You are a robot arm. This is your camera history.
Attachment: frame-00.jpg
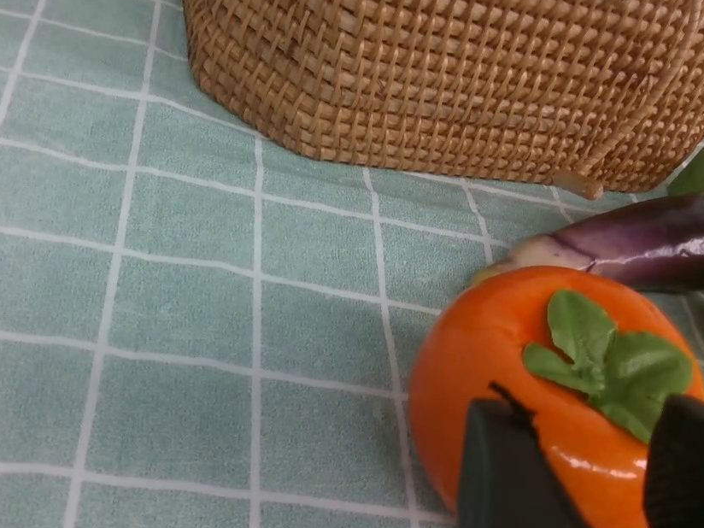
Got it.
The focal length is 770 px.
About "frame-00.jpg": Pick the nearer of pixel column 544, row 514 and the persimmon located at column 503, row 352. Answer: pixel column 544, row 514
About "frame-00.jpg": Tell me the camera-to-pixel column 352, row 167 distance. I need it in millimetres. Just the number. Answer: 332
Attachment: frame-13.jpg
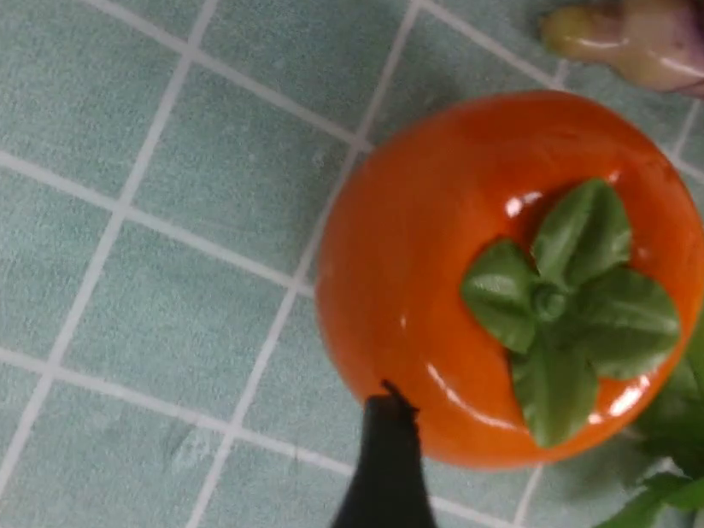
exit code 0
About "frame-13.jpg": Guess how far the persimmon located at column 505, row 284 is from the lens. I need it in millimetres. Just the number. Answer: 140
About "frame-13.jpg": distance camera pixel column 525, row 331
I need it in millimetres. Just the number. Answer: 141
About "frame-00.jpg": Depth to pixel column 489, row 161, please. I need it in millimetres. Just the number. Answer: 357
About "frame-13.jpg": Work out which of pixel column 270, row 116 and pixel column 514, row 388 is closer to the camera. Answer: pixel column 514, row 388
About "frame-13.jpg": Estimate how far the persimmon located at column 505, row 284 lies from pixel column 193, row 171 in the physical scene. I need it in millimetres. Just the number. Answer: 80
